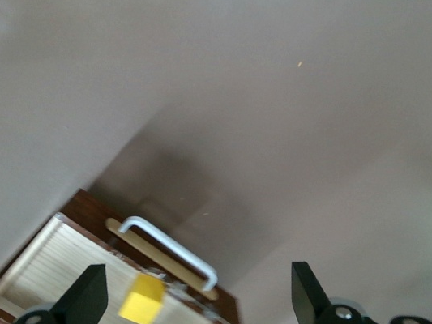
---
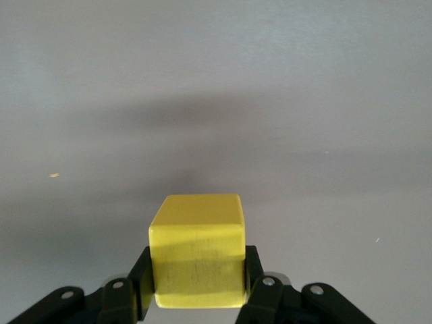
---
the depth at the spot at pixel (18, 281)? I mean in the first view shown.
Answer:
0.499m
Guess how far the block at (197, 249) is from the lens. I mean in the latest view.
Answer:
0.133m
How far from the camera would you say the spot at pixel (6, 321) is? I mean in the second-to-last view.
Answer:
0.447m
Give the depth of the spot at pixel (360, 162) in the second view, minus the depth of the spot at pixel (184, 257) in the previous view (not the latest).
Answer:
-0.185m
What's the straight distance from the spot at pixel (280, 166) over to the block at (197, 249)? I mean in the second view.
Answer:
0.178m
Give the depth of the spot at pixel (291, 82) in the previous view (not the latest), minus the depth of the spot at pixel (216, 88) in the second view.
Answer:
0.247m
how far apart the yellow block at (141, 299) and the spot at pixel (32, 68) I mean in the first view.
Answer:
0.400m
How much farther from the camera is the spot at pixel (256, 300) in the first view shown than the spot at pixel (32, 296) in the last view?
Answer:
0.310m
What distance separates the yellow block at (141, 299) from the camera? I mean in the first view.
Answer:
0.460m
